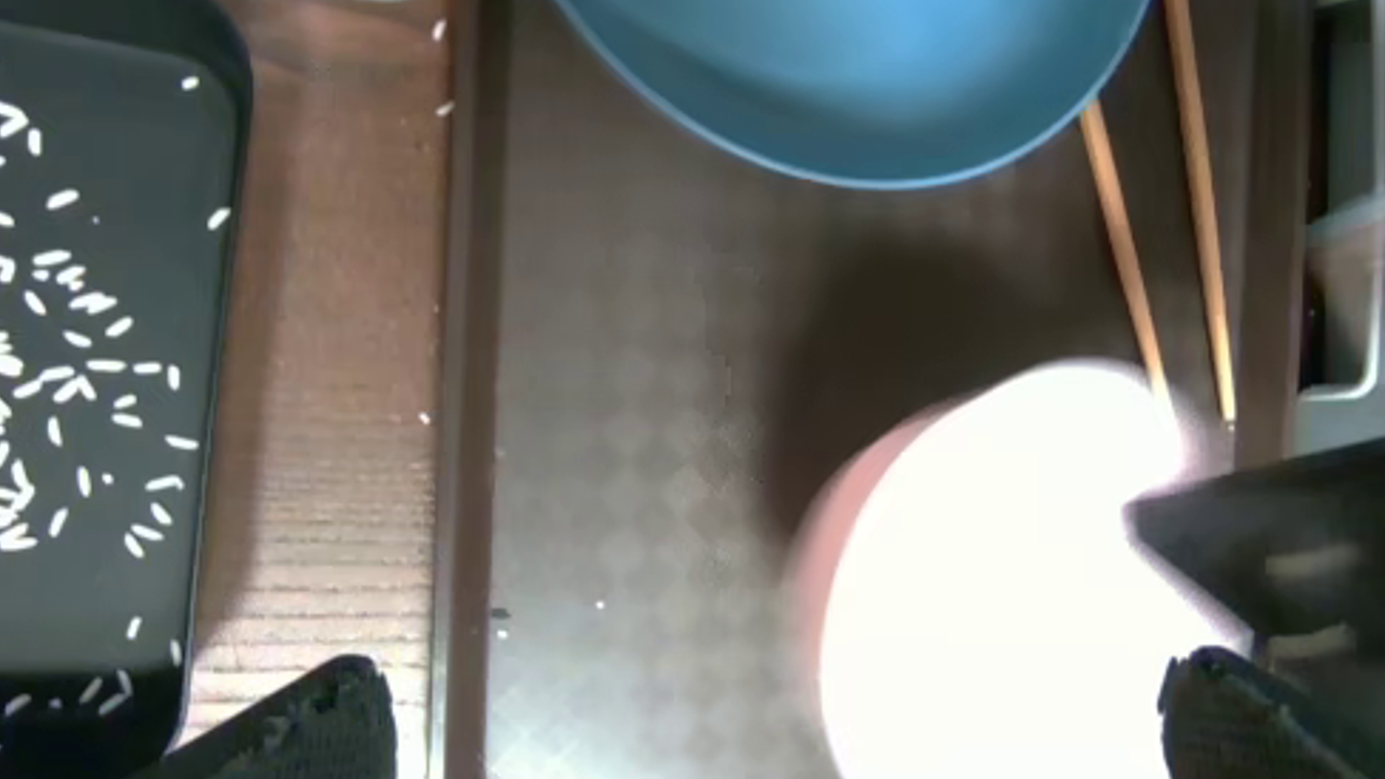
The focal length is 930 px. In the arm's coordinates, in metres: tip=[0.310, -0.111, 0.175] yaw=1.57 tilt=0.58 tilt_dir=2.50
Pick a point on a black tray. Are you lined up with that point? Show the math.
Black tray: pixel (112, 44)
Where the gripper would land: (537, 488)
Offset right in the picture ≈ -0.104 m
Offset up in the picture ≈ 0.113 m
Picture right, in the arm's axes = (cos(yaw), sin(yaw)) = (cos(1.57), sin(1.57)) = (0.001, 1.000)
Picture up, in the arm's axes = (-sin(yaw), cos(yaw)) = (-1.000, 0.001)
Move = offset right * picture right + offset up * picture up = -0.104 * (0.001, 1.000) + 0.113 * (-1.000, 0.001) = (-0.113, -0.104) m
Target = tip + move = (0.310, -0.111) + (-0.113, -0.104) = (0.197, -0.215) m
Length of the move = sqrt((-0.113)^2 + (-0.104)^2) = 0.154 m
Lined up (within 0.02 m)? 0.154 >= 0.02, so no
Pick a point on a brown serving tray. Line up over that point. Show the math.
Brown serving tray: pixel (718, 314)
Where the gripper would land: (537, 488)
Offset right in the picture ≈ 0.053 m
Offset up in the picture ≈ 0.051 m
Picture right, in the arm's axes = (cos(yaw), sin(yaw)) = (cos(1.57), sin(1.57)) = (0.001, 1.000)
Picture up, in the arm's axes = (-sin(yaw), cos(yaw)) = (-1.000, 0.001)
Move = offset right * picture right + offset up * picture up = 0.053 * (0.001, 1.000) + 0.051 * (-1.000, 0.001) = (-0.051, 0.053) m
Target = tip + move = (0.310, -0.111) + (-0.051, 0.053) = (0.259, -0.058) m
Length of the move = sqrt((-0.051)^2 + 0.053^2) = 0.074 m
Lined up already (within 0.02 m)? 0.074 >= 0.02, so no
